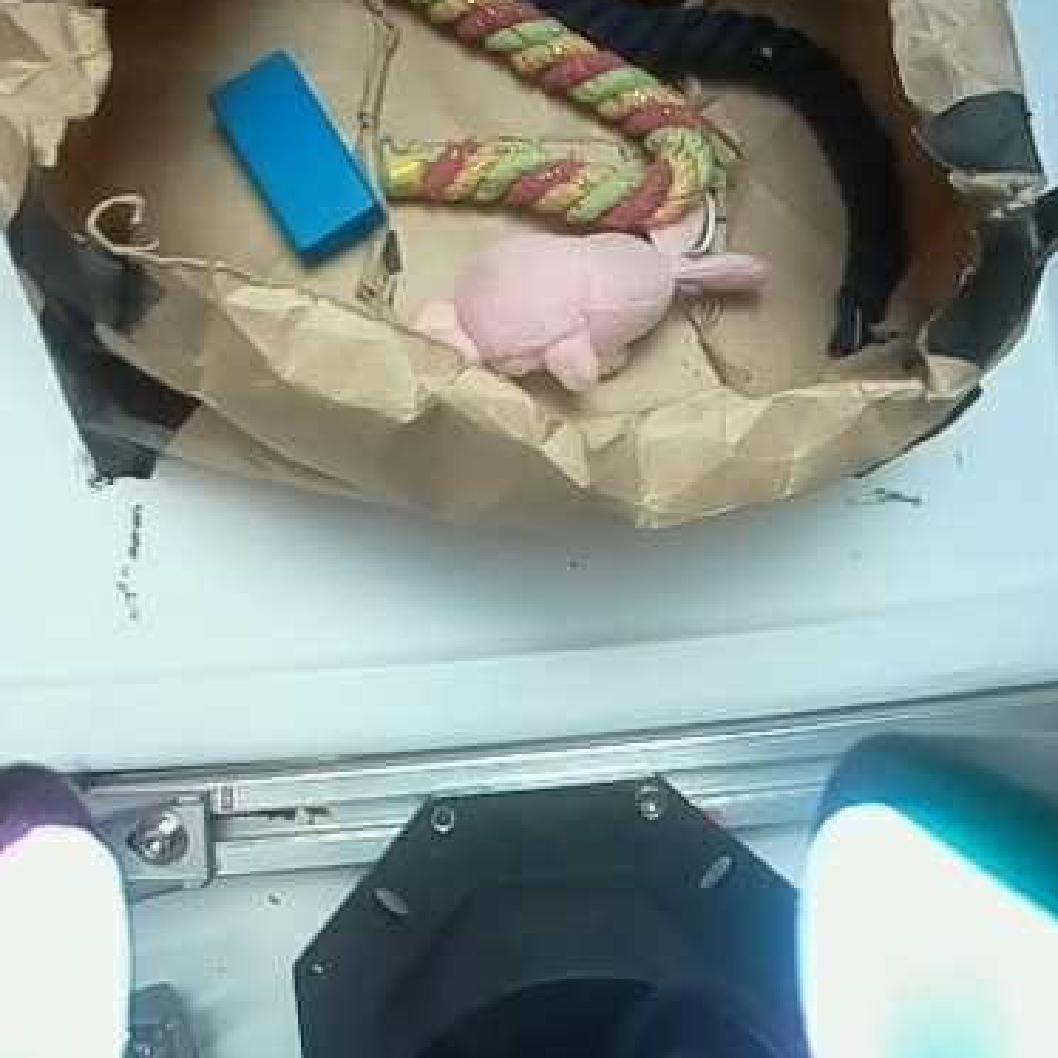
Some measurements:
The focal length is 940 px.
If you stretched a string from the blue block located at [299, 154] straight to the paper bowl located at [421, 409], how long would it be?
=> 136 millimetres.
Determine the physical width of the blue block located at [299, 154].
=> 31 millimetres.
